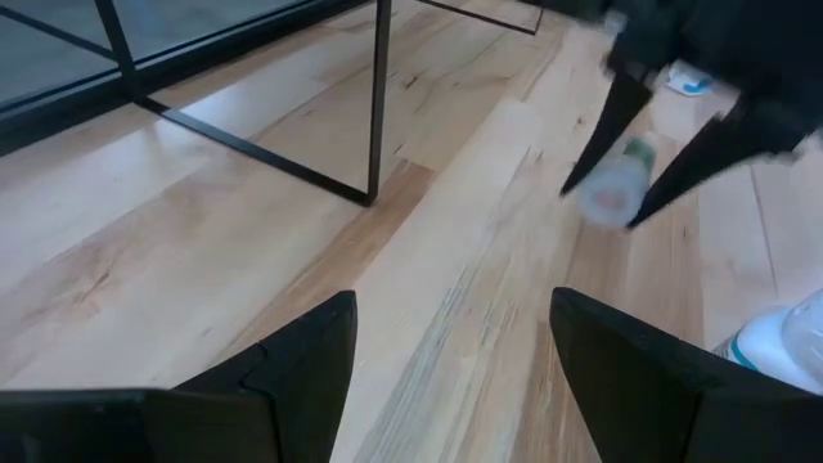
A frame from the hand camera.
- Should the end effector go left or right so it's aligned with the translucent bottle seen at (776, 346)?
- Right for the translucent bottle seen at (776, 346).
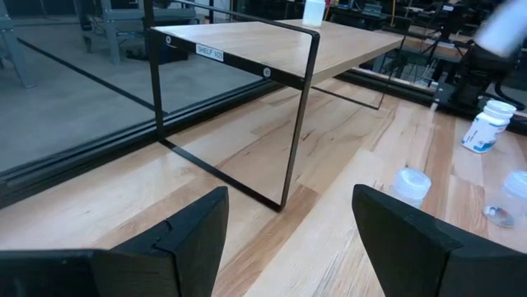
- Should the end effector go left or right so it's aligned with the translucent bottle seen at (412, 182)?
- Right for the translucent bottle seen at (412, 182).
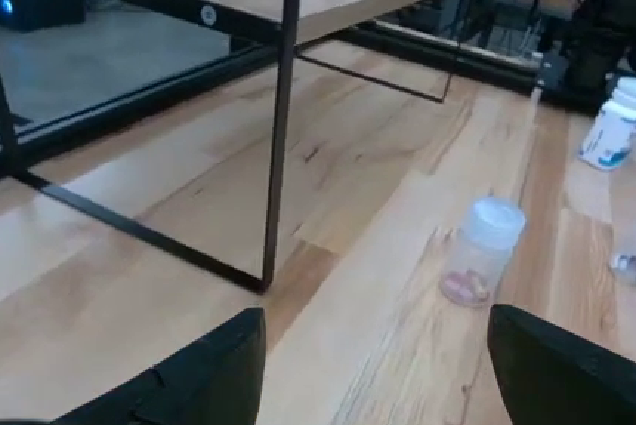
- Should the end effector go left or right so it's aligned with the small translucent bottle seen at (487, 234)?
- Right for the small translucent bottle seen at (487, 234).
